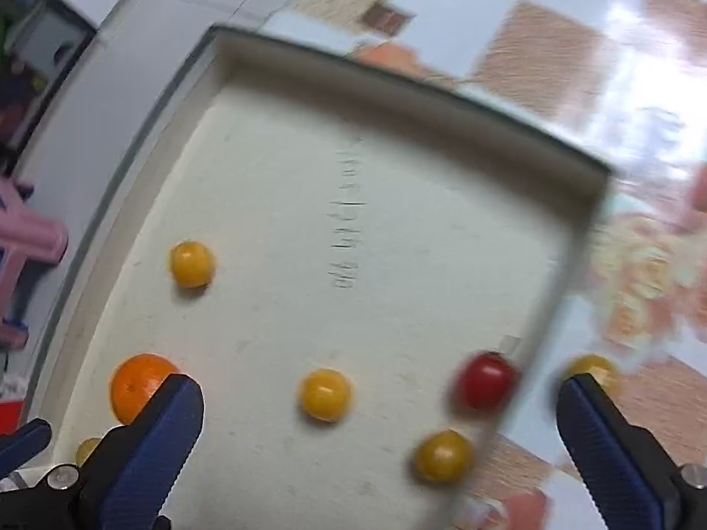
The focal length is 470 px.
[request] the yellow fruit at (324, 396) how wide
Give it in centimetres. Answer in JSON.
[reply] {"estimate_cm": 2.1}
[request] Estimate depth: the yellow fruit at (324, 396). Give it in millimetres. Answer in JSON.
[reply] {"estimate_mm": 178}
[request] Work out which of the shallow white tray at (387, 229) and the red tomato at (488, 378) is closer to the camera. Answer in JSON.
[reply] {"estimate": "red tomato"}
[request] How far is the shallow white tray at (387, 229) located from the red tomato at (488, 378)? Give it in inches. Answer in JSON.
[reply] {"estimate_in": 3.1}
